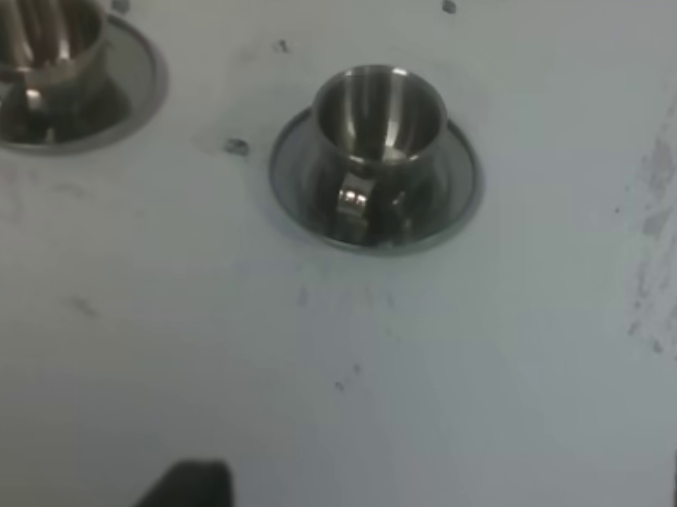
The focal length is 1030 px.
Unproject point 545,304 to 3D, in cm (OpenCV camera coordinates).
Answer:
(8.8, 2.2, 43.5)

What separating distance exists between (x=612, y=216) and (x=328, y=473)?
18.1cm

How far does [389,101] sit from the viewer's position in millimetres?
462

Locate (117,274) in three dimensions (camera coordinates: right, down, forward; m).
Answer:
(-0.092, 0.009, 0.439)

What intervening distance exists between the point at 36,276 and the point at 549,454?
0.721 ft

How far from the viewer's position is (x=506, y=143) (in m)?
0.49

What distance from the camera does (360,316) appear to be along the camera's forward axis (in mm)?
428

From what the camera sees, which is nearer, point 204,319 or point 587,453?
point 587,453

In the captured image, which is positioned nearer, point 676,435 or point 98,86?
point 676,435

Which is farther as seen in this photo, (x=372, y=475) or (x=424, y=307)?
(x=424, y=307)

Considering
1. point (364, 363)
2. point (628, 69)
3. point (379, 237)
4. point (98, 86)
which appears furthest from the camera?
point (628, 69)

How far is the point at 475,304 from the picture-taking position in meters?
0.43

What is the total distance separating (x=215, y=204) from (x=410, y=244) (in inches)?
3.53

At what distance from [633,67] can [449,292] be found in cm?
17.9

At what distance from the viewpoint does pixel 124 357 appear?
0.41m

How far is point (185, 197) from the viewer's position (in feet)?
1.53

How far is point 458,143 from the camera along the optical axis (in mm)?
481

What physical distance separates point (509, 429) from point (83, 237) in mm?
198

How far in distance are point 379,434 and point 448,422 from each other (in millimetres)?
27

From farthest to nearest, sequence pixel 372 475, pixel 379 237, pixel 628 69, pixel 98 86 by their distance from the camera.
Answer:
pixel 628 69
pixel 98 86
pixel 379 237
pixel 372 475

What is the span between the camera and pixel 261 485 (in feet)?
1.25

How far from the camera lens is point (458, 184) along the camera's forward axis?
467mm

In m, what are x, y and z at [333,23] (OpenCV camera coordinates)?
(-0.003, -0.121, 0.542)
